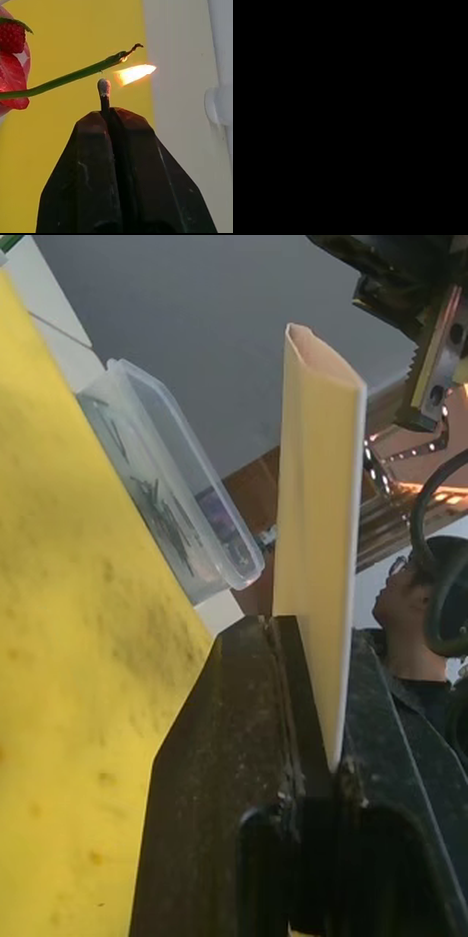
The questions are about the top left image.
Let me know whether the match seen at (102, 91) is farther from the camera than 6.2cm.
Yes
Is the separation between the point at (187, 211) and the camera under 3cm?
No
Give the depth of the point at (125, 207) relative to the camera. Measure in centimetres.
~6.8cm
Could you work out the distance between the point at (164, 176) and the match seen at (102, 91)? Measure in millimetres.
~49mm
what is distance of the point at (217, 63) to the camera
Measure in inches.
~26.8in
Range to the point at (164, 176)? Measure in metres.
~0.070m
